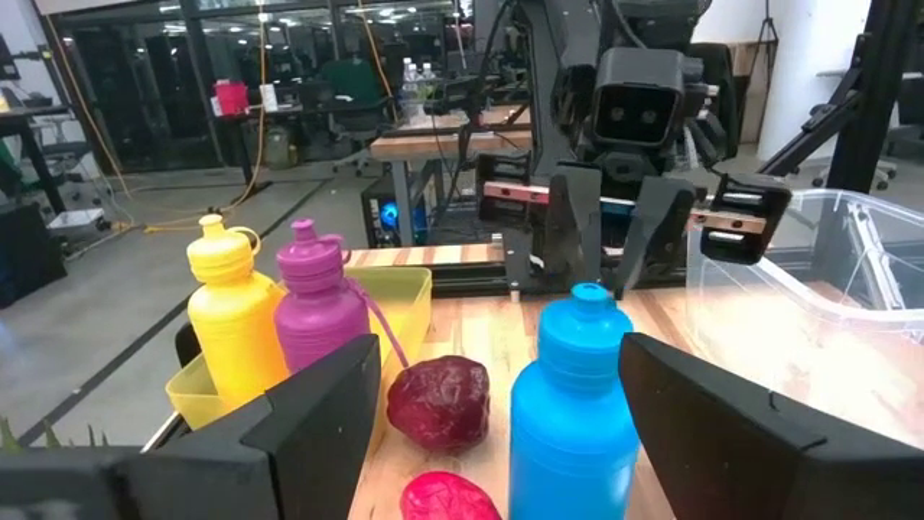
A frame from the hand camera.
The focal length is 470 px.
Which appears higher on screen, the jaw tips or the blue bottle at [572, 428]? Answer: The jaw tips.
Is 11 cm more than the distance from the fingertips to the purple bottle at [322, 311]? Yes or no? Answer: No.
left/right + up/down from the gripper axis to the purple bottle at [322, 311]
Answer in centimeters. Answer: left 11.8, down 9.7
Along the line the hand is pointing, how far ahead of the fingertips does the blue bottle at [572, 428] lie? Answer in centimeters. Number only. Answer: 9.7
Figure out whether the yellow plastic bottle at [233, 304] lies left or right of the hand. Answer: left
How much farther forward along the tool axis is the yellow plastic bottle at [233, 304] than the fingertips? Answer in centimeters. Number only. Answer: 24.4
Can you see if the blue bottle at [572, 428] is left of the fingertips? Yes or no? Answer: No.
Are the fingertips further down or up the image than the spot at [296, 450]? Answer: Up.
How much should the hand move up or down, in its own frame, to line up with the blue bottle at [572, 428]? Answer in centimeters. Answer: down 10.3
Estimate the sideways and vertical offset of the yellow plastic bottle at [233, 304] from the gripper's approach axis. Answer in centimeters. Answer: left 19.8, down 10.3
